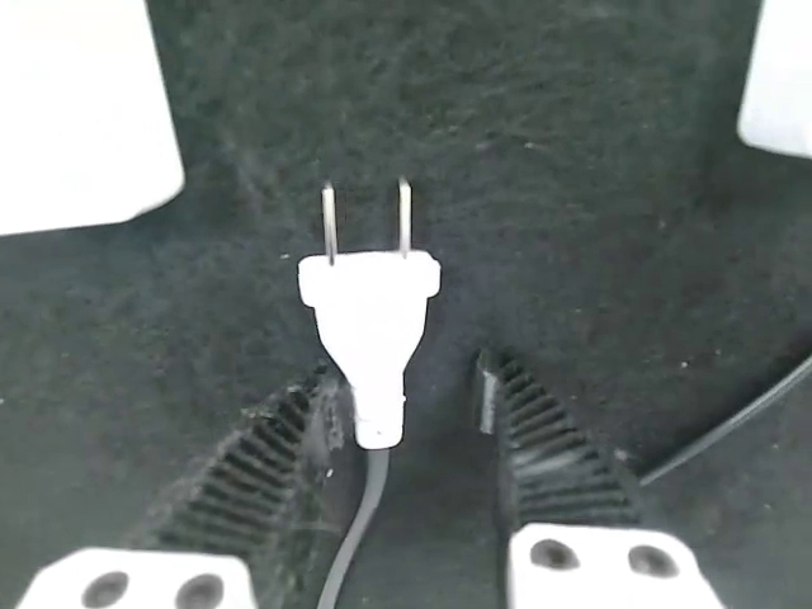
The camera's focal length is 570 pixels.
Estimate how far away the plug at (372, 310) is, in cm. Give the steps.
Real span: about 2.3 cm
Endpoints: (319, 331), (439, 285)
Apparent span = sqrt((439 - 319)^2 + (331 - 285)^2) = 129 px
Distance from the camera = focal length * real span / apparent span = 570 * 2.3 / 129 = 10.2 cm
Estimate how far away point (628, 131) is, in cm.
9.9
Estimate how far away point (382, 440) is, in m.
0.114
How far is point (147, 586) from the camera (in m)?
0.070
